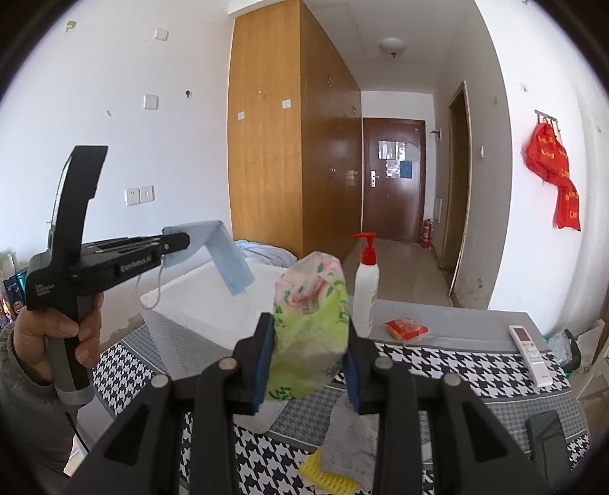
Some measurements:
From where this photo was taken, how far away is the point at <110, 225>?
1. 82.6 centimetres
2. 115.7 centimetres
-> 1
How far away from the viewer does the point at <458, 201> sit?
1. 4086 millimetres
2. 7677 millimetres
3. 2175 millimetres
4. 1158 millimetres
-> 3
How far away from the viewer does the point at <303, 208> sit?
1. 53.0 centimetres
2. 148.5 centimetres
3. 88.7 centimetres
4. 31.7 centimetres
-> 2
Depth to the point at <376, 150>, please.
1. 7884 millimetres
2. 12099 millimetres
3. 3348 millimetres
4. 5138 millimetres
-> 3
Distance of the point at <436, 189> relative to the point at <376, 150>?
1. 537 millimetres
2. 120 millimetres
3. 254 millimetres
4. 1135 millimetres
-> 4
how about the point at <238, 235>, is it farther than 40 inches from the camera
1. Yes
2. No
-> 1
